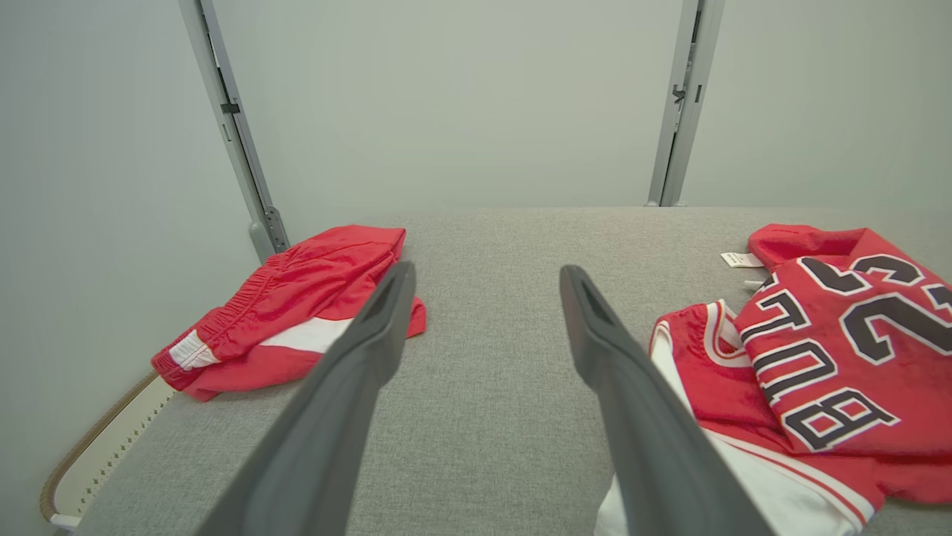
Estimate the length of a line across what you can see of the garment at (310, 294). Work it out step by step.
True span ≈ 22.7 cm
Endpoints: (193, 396), (389, 228)
Span in pixels = √((389 - 193)² + (396 - 228)²) = 258 px
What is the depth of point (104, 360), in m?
0.489
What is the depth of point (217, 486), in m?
0.211
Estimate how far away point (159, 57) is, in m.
0.587
